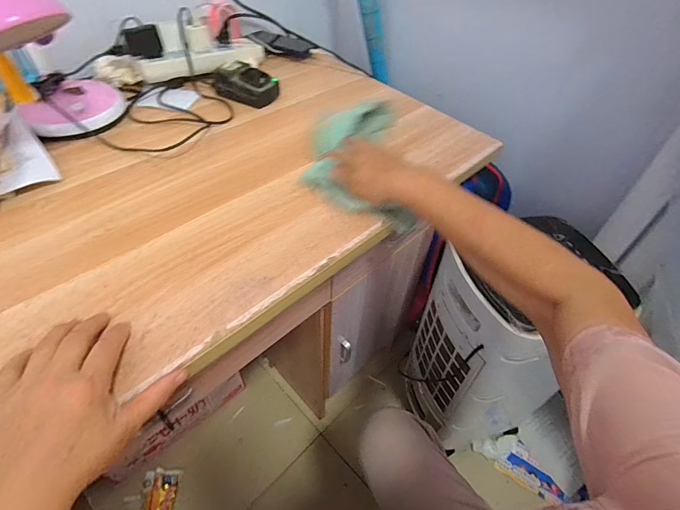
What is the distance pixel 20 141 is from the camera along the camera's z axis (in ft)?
1.655

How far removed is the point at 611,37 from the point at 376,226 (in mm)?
531

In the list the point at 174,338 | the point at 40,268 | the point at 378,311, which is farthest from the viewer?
the point at 378,311

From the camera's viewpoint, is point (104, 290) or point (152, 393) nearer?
point (152, 393)

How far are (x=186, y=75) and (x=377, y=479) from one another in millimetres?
722

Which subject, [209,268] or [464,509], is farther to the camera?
[464,509]

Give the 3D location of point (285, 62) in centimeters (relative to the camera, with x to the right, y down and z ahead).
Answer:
(-10.8, -38.7, 74.7)

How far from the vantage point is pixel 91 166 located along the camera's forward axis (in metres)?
0.512

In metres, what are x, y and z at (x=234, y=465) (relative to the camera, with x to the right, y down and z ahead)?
(-0.252, 0.501, 0.922)

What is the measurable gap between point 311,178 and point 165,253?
203 millimetres

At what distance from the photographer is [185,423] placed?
91.6 cm

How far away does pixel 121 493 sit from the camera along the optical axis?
2.943 feet

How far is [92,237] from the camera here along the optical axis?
1.406 feet

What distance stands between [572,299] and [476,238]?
100 millimetres

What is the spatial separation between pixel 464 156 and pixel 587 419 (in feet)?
1.328

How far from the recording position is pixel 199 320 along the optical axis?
37.0 cm

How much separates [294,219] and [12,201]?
0.334 meters

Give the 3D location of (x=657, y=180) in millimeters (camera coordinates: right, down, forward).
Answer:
(479, -112, 547)

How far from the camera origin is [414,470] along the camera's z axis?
52.5cm

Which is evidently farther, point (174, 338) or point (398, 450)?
point (398, 450)

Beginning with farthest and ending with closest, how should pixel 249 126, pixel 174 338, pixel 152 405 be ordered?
1. pixel 249 126
2. pixel 174 338
3. pixel 152 405

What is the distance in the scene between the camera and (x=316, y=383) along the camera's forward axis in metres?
0.899

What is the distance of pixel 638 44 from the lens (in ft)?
1.788
